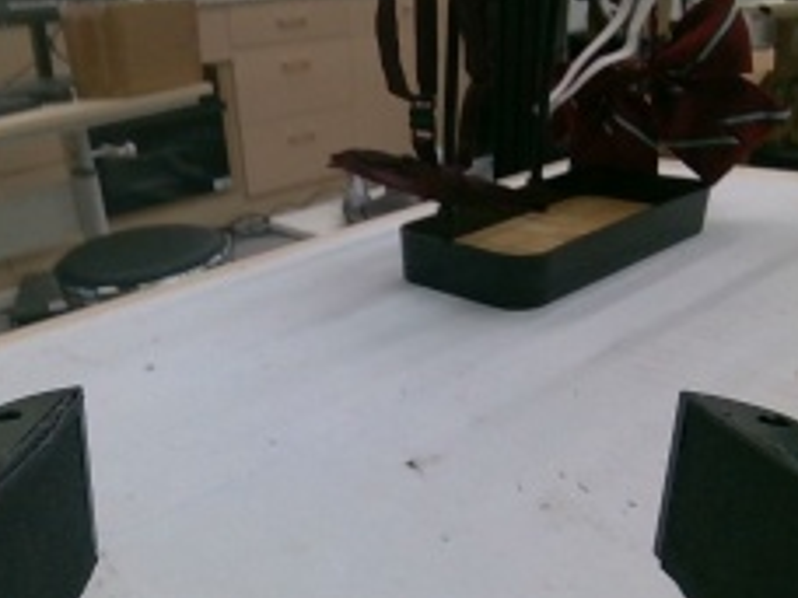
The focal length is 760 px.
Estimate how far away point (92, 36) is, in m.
1.527
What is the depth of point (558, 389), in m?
0.320
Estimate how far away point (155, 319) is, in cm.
43.1
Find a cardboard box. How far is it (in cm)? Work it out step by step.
Pixel: (127, 40)
Opposite edges: (72, 53), (197, 39)
Span in the image = √((197 - 72)² + (53 - 39)²) = 126 px
True span ≈ 26.7 cm
Depth = focal length · true span / span in the image = 760 · 26.7 / 126 = 161.0 cm
